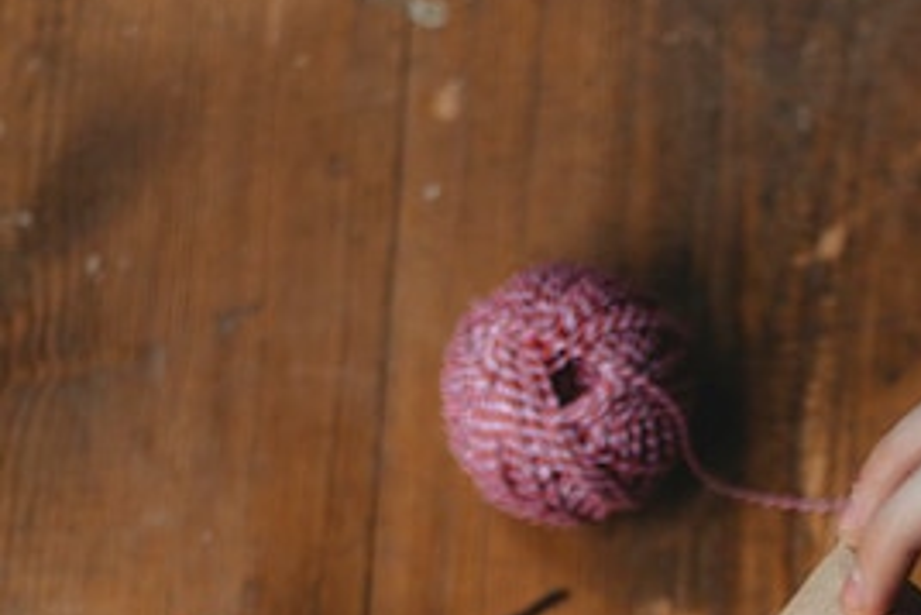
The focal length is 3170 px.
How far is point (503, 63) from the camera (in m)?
0.865
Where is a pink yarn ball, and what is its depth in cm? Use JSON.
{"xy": [565, 396], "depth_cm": 80.5}
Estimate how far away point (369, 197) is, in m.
0.862
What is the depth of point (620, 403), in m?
0.802
